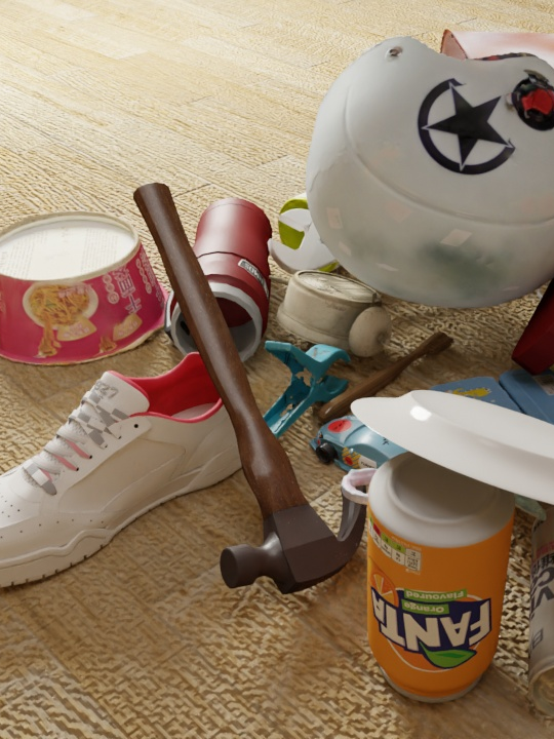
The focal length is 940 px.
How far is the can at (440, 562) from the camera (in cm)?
53.8
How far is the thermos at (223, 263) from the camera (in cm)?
87.8
